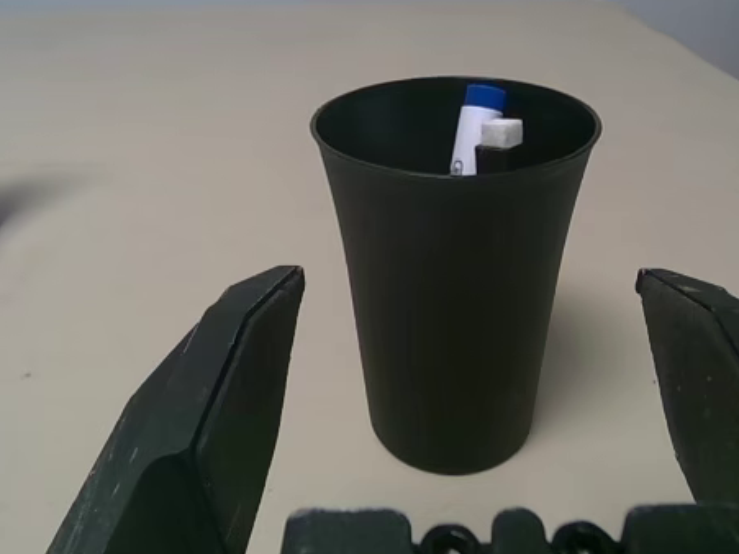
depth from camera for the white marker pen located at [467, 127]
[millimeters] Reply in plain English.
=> Its depth is about 214 mm.
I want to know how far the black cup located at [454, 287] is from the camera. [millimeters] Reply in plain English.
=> It's about 178 mm away.
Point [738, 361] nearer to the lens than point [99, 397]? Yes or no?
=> yes
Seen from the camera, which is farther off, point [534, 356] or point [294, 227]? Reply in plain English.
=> Point [294, 227] is farther.
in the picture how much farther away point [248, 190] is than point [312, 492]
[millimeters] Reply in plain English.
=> Around 203 mm, I think.
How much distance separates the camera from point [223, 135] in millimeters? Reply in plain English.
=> Around 511 mm.
